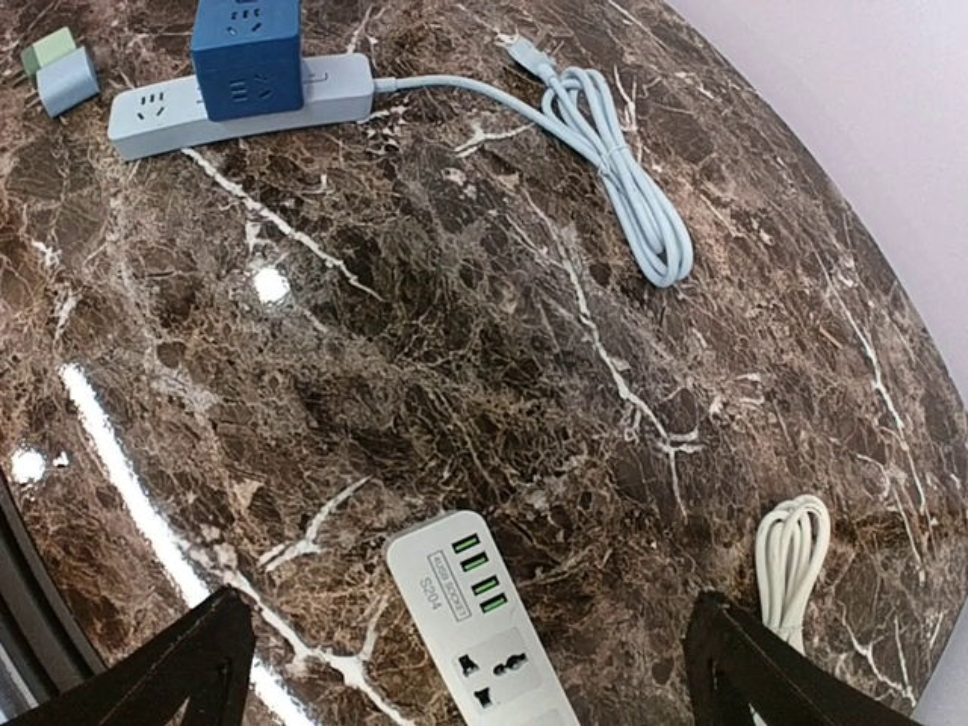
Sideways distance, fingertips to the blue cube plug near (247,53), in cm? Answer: Maybe 11.7 cm to the left.
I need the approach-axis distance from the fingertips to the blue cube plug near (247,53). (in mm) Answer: Estimated 206 mm.
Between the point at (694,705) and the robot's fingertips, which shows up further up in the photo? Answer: In the photo, the robot's fingertips appear further up.
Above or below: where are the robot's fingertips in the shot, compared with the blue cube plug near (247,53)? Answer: The robot's fingertips appear below the blue cube plug near (247,53) in the shot.
